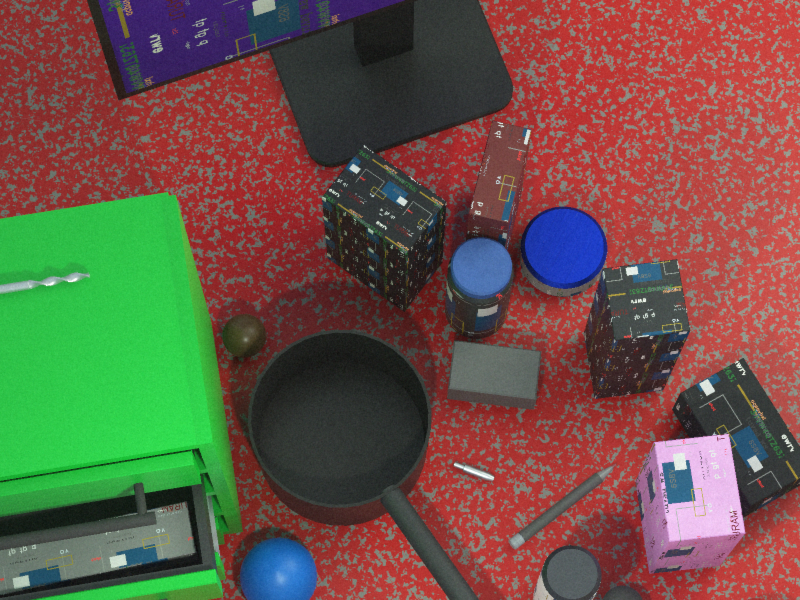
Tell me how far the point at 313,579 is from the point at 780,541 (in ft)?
1.470

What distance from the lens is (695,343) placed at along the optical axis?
2122 mm

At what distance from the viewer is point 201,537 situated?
1.814 metres

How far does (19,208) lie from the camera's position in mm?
2162

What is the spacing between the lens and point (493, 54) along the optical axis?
7.227 feet

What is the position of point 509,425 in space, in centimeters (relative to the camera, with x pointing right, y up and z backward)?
(10.6, -12.2, -209.7)

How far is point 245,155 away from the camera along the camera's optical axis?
2.180 meters

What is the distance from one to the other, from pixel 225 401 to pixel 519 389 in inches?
11.28

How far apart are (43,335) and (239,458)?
0.385 metres

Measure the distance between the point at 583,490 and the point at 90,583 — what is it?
1.674 feet

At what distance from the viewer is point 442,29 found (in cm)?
221.1

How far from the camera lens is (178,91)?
7.220 feet

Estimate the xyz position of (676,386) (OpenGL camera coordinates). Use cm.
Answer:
(26.9, -8.4, -210.9)

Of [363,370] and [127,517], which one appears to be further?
[363,370]

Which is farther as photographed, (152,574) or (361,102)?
(361,102)

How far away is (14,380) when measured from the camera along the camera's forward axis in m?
1.736

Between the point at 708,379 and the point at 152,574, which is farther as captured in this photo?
the point at 708,379
